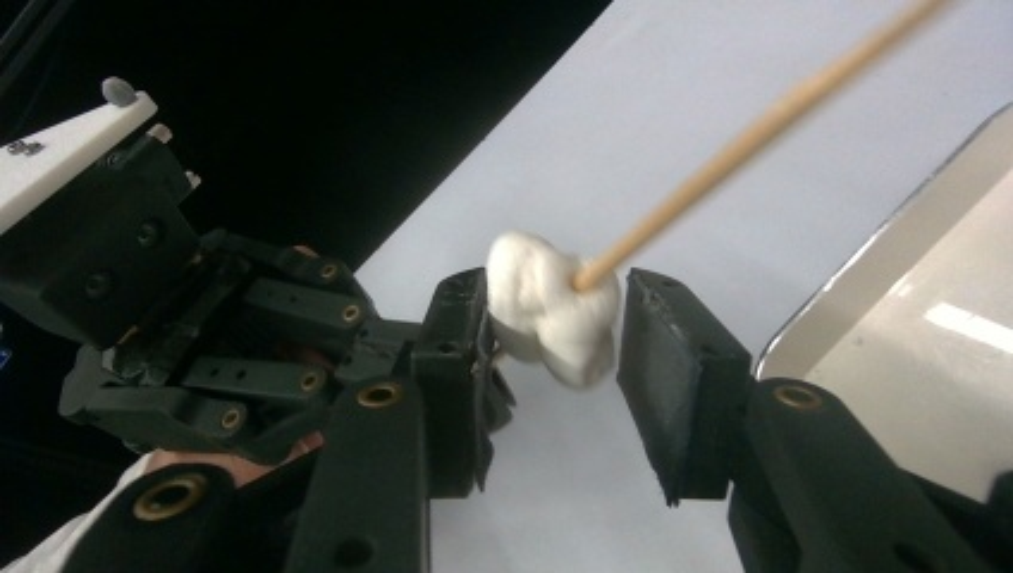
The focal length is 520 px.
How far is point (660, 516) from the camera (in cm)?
18.2
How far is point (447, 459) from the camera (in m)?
0.078
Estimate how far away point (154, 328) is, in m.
0.177
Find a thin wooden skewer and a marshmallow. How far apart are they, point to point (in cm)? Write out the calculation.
Thin wooden skewer: at (744, 137), depth ≈ 23.3 cm
Marshmallow: at (550, 309), depth ≈ 10.6 cm
Offset across the image ≈ 12.2 cm
Depth offset = 23.3 − 10.6 = 12.7 cm
Distance = √(offset across the image² + depth offset²) = √(12.2² + 12.7²) = 17.6 cm
